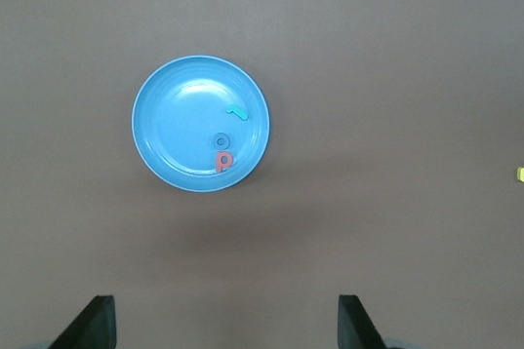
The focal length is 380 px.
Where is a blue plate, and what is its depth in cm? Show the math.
Pixel: (171, 126)
Edge pixels: (132, 124), (269, 124)
Size in the image = 269 - 132 = 137 px
Physical size ~ 19.8 cm
Depth = focal length * physical size / size in the image = 380 * 19.8 / 137 = 54.9 cm
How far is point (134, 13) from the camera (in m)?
0.54
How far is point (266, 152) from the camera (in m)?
0.58
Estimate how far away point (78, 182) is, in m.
0.58
